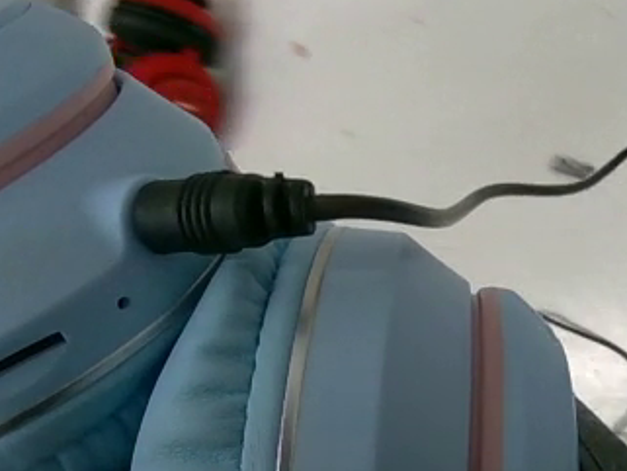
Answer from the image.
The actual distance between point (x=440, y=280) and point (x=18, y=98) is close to 5.9cm.
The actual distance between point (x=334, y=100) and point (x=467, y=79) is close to 11.9cm.
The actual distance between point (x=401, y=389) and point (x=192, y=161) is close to 4.9cm.
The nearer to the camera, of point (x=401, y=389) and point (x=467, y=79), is point (x=401, y=389).
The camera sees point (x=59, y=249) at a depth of 9.9cm.
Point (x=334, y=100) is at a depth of 58.9cm.
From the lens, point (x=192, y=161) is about 11.7cm away.
